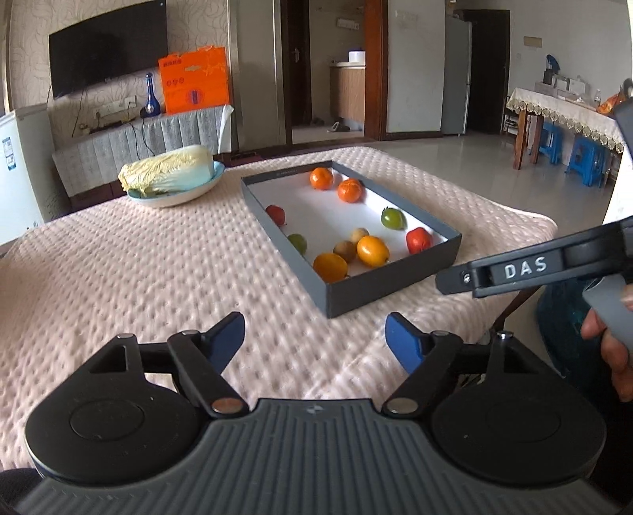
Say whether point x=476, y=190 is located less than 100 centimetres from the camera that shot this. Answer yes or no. No
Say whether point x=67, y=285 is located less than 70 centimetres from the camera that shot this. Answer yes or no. Yes
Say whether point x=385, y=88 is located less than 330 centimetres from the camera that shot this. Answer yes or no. Yes
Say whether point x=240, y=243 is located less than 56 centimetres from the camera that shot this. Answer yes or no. Yes
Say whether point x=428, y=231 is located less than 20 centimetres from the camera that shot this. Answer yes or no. No
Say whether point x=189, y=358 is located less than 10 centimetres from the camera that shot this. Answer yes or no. Yes
